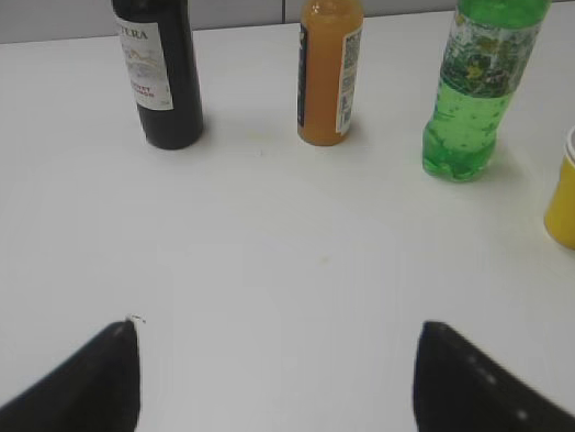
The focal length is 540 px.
Tell me how far it is between the spot at (x=271, y=341) and the juice at (x=328, y=63). I need it in centimeters. Answer in JSON.
Answer:
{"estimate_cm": 23.0}
How far is the dark bottle at (x=158, y=61) located from the spot at (x=81, y=32)? I need it in centimeters. Answer in JSON.
Answer:
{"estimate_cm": 26.1}
Please tell me the depth of the dark bottle at (x=158, y=61) as seen from the camera. I need it in centimeters. Answer in JSON.
Answer:
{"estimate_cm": 43.8}
Okay, how far behind the spot at (x=271, y=341) does the juice at (x=328, y=63) sit? I need it in centimeters. Answer in JSON.
Answer:
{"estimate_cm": 7.5}
